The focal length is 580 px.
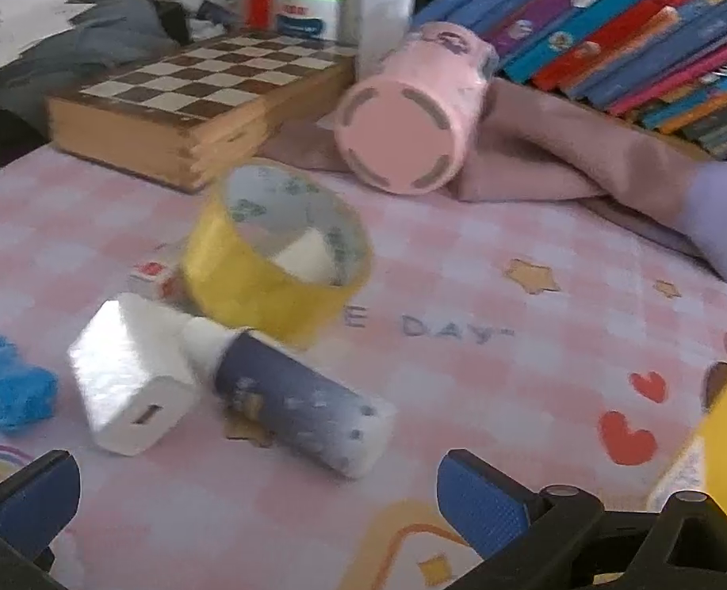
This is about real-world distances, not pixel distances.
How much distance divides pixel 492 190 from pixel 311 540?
11.63 inches

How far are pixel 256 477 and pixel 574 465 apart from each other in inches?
5.56

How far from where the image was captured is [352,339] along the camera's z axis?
29.4 cm

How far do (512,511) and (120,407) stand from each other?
0.154 meters

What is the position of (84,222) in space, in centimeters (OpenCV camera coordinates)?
(-17.4, -4.7, 34.2)

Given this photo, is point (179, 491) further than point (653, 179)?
No

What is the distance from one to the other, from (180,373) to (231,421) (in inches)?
1.58

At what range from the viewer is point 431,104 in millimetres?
359

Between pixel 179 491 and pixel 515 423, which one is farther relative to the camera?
pixel 515 423

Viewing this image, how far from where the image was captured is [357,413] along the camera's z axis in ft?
0.701

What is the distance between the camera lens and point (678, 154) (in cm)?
41.4

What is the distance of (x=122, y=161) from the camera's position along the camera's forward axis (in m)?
0.390

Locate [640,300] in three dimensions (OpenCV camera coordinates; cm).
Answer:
(18.4, 0.2, 36.0)

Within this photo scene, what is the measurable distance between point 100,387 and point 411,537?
0.438 ft

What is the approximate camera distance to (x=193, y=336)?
239 millimetres

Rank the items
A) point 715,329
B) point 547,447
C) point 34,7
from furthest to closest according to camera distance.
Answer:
point 34,7, point 715,329, point 547,447

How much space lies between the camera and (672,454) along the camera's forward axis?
0.261 meters

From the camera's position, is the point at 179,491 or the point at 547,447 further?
the point at 547,447

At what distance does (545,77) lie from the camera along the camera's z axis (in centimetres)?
54.2

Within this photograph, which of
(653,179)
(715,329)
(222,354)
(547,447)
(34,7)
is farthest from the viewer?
(34,7)

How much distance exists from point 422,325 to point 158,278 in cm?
14.4

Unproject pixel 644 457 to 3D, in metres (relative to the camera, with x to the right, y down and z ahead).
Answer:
(0.140, 0.076, 0.258)

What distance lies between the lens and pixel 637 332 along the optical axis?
0.333m
